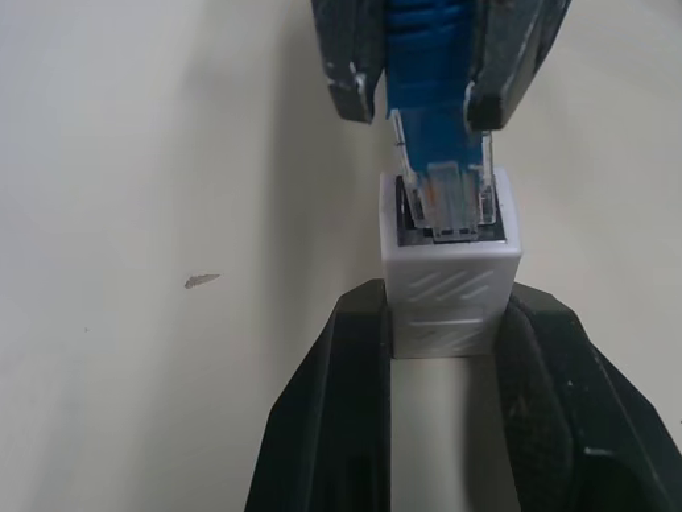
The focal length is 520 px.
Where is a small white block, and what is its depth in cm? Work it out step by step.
Position in the image: (446, 288)
Endpoints: (383, 267), (519, 259)
Apparent span = √((519 - 383)² + (267 - 259)²) = 136 px
True span ≈ 2.0 cm
Distance = focal length × true span / apparent span = 520 × 2.0 / 136 = 7.6 cm
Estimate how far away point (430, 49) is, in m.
0.060
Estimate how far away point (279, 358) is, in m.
0.096
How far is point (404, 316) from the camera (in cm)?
8.6
